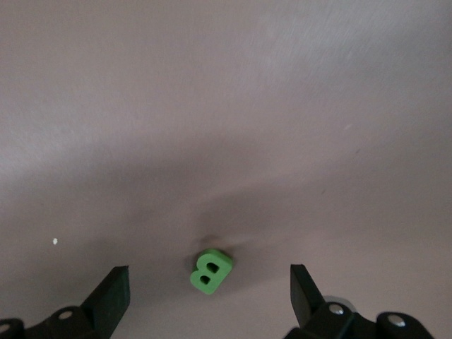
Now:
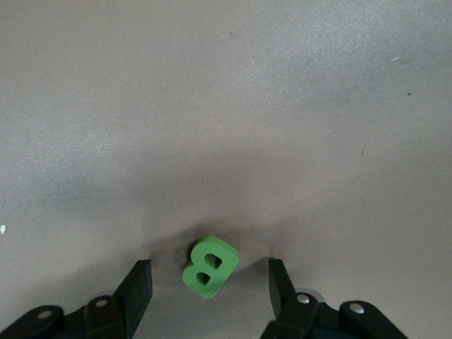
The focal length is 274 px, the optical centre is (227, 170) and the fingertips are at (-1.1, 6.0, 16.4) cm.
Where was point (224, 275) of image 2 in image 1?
[220, 277]
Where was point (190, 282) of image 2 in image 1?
[195, 283]
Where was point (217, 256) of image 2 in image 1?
[216, 264]
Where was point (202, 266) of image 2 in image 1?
[204, 271]
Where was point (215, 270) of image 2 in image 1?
[214, 274]
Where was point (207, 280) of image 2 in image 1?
[208, 281]
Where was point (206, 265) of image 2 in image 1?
[207, 271]
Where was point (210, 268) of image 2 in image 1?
[211, 272]
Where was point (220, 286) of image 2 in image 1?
[218, 285]
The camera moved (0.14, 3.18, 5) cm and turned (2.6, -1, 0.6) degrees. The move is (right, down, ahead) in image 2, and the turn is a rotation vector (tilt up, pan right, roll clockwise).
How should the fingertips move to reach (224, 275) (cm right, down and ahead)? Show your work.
In image 1: (220, 277)
Lens distortion: small
With the camera's turn undone = (220, 277) rotated by (-2.6, 1, -0.6) degrees = (226, 292)
Parallax in y = 292 - 275 = 17 px
Pixels from centre = 292 - 170 = 122 px
Depth = (focal length × move down - pixels from centre × move ahead) / parallax = (274 × 3.18 - 122 × 5) / 17 = (871.32 - 610) / 17 = 261.32 / 17 = 15.4 cm
Right of the camera = (x - centre x) × depth / focal length = (224 - 227) × 15.4 / 274 = -0.2 cm
Down from the camera = (y - centre y) × depth / focal length = (275 - 170) × 15.4 / 274 = 5.9 cm
Offset = (right, down, depth) - fingertips = (-0.2, 5.9, 15.4) - (-1.1, 6.0, 16.4) = (0.9, -0.1, -1.0) cm
If I closed now, would that point be between the fingertips? yes
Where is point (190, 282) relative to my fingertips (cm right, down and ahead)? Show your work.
In image 1: (195, 283)
Lens distortion: small
With the camera's turn undone = (195, 283) rotated by (-2.6, 1, -0.6) degrees = (201, 298)
Parallax in y = 298 - 282 = 16 px
Pixels from centre = 298 - 170 = 128 px
Depth = (focal length × move down - pixels from centre × move ahead) / parallax = (274 × 3.18 - 128 × 5) / 16 = (871.32 - 640) / 16 = 231.32 / 16 = 14.5 cm
Right of the camera = (x - centre x) × depth / focal length = (190 - 227) × 14.5 / 274 = -2.0 cm
Down from the camera = (y - centre y) × depth / focal length = (282 - 170) × 14.5 / 274 = 5.9 cm
Offset = (right, down, depth) - fingertips = (-2.0, 5.9, 14.5) - (-1.1, 6.0, 16.4) = (-0.9, -0.1, -1.9) cm
If I closed now, would that point be between the fingertips? yes
